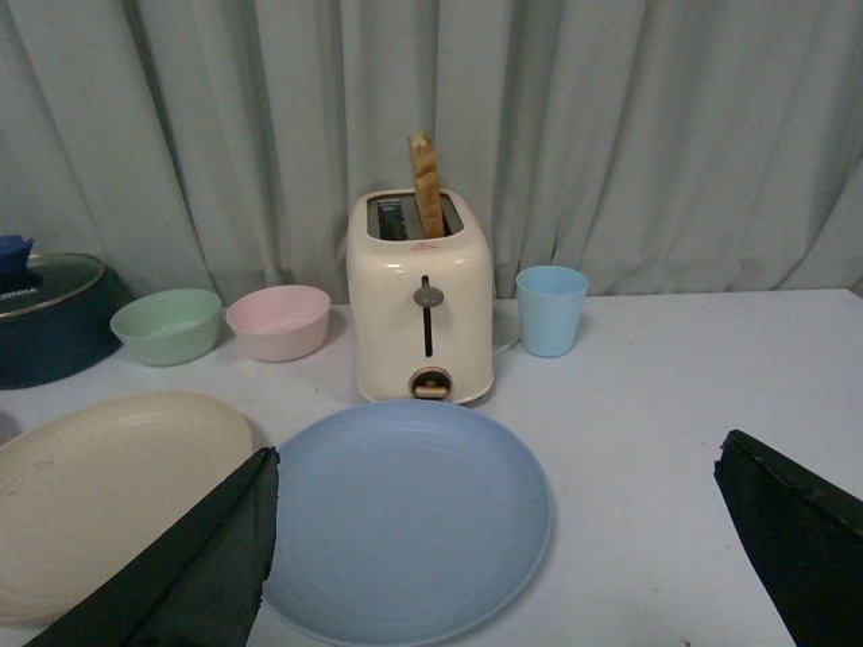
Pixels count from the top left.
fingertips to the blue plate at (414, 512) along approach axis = 21.1 cm
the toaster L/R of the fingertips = left
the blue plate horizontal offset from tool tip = left: 2.2 cm
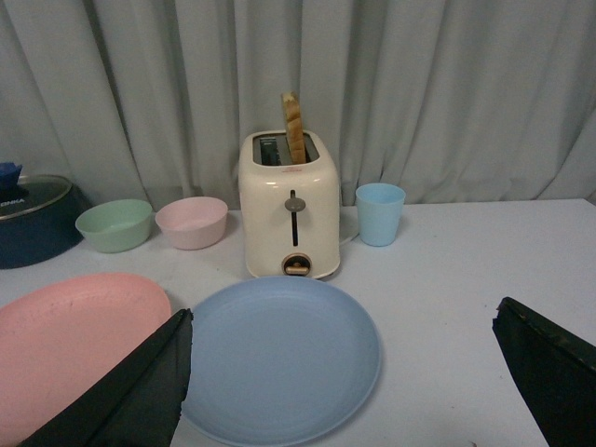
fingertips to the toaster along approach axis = 31.9 cm
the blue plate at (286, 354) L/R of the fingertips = left
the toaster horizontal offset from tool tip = left: 2.0 cm
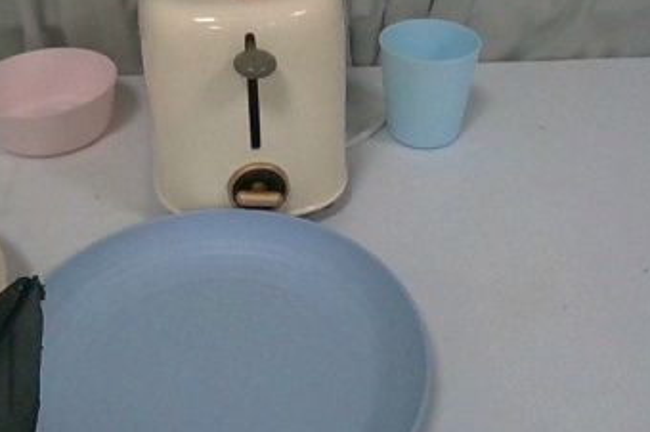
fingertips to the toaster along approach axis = 32.9 cm
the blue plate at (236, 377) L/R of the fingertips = left
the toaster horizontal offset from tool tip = left: 2.1 cm
